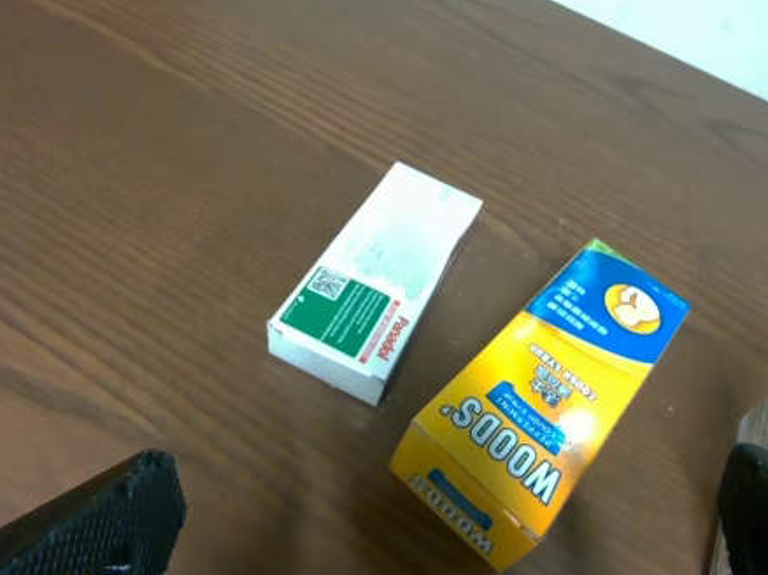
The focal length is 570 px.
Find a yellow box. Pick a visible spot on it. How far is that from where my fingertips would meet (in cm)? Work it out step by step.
Where the fingertips would meet: at (432, 478), depth ~ 9.5 cm
Yellow box: at (505, 439), depth ~ 19.8 cm
Forward = object depth - fingertip depth = 19.8 - 9.5 = 10.3 cm
Right of the fingertips ~ 2.4 cm
Down from the fingertips ~ 2.3 cm
Total distance = sqrt(forward**2 + right**2 + down**2) = sqrt(10.3**2 + 2.4**2 + 2.3**2) = 10.8 cm
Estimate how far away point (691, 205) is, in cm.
39.0
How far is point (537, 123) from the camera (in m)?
0.41
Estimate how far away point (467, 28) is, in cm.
47.0
